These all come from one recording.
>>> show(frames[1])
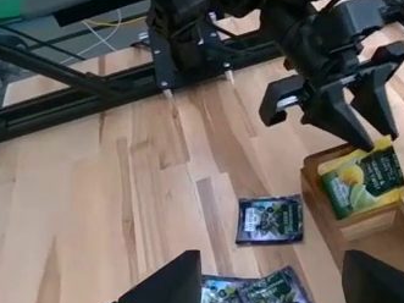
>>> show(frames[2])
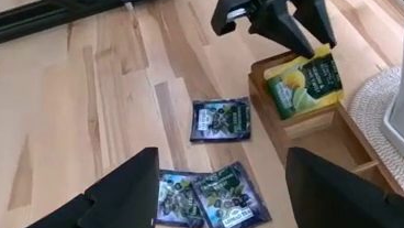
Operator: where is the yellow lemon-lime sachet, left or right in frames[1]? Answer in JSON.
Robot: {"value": "right"}
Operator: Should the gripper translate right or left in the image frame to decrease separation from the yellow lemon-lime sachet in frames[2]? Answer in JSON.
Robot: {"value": "right"}
